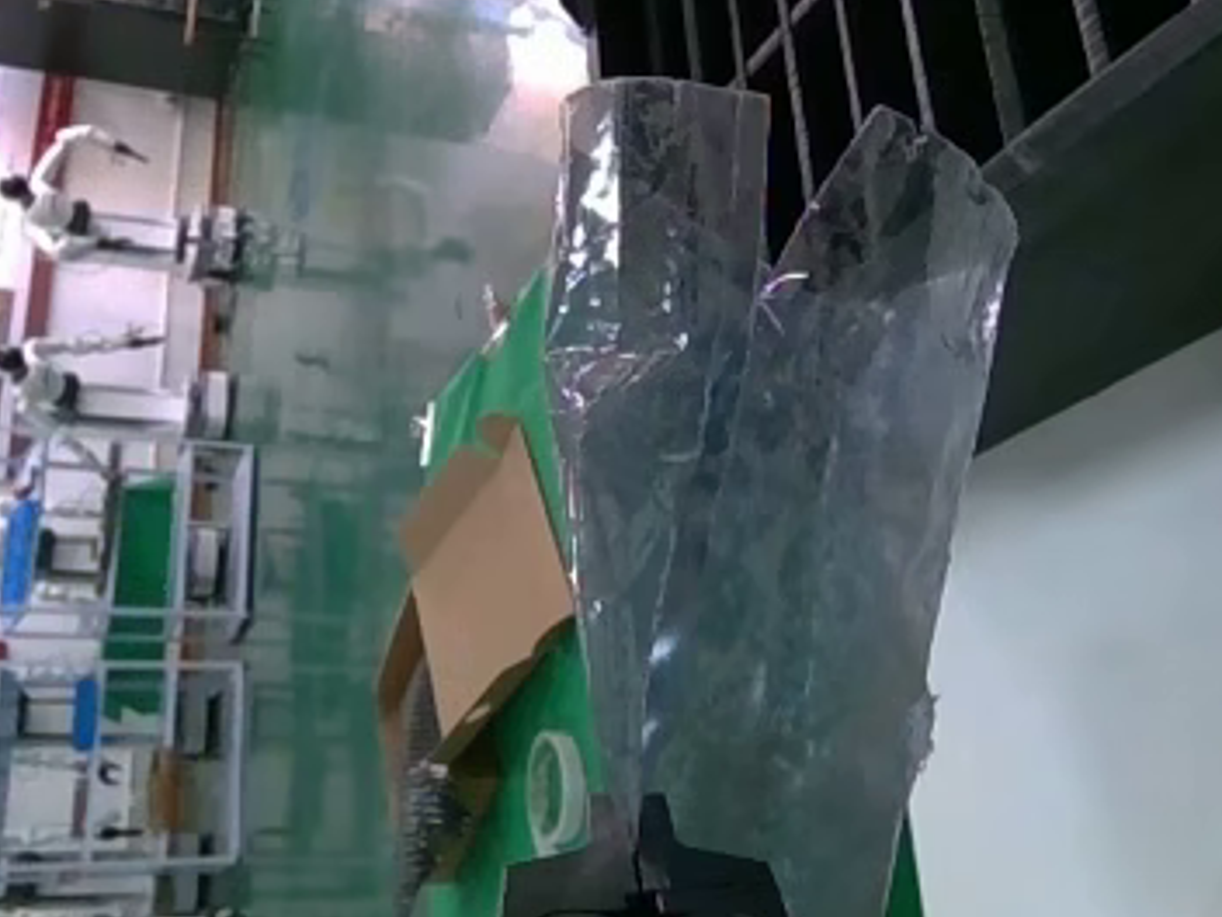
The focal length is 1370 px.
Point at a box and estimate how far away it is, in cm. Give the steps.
Location: (491, 588)
Opposite edges: (457, 777), (507, 419)
Span in the image = sqrt((507 - 457)^2 + (777 - 419)^2) = 361 px
Real span ≈ 32.3 cm
Distance = focal length * real span / span in the image = 1370 * 32.3 / 361 = 122.6 cm
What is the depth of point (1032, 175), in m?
0.393
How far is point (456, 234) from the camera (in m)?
4.130
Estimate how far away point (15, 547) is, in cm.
626.7
